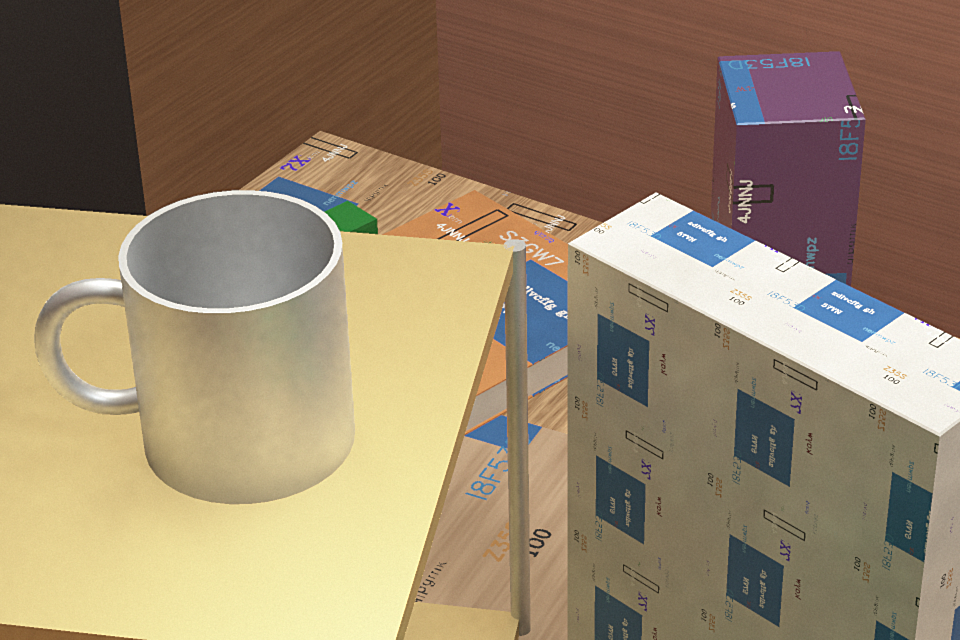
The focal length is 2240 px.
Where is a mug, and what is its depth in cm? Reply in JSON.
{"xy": [226, 368], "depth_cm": 82.4}
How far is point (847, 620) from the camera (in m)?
0.883
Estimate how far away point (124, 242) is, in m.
0.849
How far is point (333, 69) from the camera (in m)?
3.257
